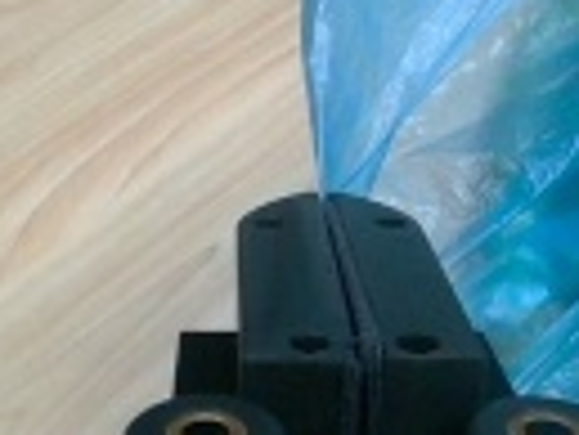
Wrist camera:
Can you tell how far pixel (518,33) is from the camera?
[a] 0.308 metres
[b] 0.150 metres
b

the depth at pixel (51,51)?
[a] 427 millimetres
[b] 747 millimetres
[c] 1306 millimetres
a

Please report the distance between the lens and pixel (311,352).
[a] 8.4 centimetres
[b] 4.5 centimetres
a

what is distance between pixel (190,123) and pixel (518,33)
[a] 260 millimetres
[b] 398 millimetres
a

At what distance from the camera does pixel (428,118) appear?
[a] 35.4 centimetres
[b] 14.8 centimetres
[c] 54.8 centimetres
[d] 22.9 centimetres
b

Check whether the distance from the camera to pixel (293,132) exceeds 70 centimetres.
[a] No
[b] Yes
a

